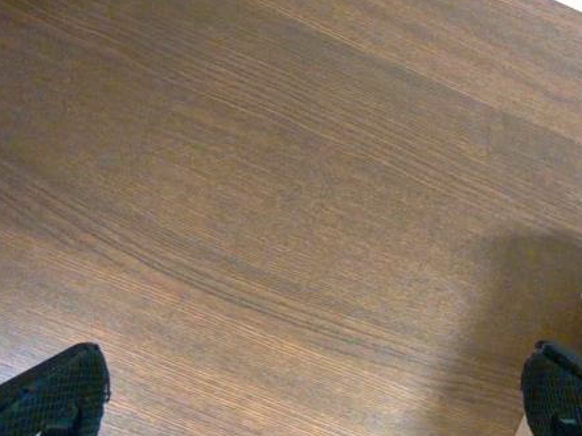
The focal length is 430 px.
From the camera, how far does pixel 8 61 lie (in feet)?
1.306

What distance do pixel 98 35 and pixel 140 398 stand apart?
0.324 metres

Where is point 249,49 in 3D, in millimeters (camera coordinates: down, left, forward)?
(-161, 39, 411)

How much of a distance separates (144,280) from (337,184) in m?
0.186

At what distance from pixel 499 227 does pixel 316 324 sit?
0.194 meters

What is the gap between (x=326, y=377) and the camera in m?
0.362

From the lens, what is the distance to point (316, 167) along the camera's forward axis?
39.4 centimetres

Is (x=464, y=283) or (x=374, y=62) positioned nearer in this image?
(x=464, y=283)

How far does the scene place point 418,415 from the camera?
35.9 cm

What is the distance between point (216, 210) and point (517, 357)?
0.300 metres

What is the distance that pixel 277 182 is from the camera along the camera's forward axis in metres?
0.390

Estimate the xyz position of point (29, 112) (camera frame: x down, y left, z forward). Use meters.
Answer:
(-0.092, 0.228, 0.391)

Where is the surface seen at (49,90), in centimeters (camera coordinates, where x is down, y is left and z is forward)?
(-11.4, 21.4, 39.5)

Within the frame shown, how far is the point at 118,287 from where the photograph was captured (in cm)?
36.8

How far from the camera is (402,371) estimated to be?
14.38 inches

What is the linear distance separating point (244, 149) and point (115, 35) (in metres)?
0.162

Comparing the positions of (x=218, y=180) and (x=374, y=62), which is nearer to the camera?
(x=218, y=180)

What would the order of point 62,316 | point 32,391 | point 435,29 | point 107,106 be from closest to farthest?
point 32,391, point 62,316, point 107,106, point 435,29

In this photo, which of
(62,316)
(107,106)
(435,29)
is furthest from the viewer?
(435,29)

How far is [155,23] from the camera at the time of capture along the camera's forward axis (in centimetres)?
41.1

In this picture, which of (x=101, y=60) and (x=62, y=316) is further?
(x=101, y=60)

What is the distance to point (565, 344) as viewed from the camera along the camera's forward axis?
1.231ft

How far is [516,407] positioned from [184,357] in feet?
0.953
